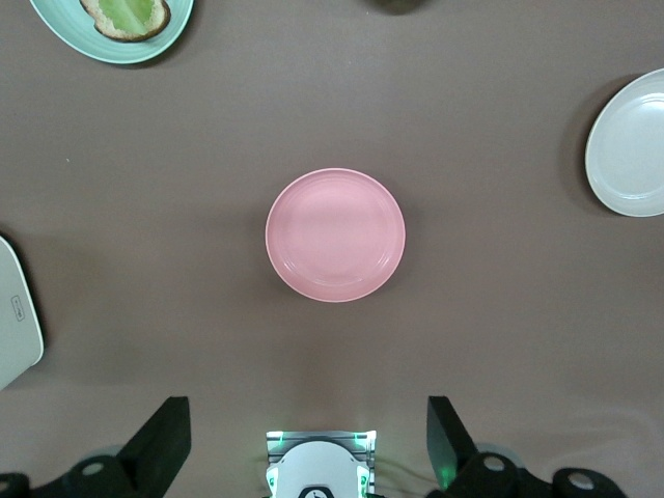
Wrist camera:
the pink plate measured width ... 19.7 cm
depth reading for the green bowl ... 48.4 cm
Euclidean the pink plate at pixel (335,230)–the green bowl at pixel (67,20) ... 42.3 cm
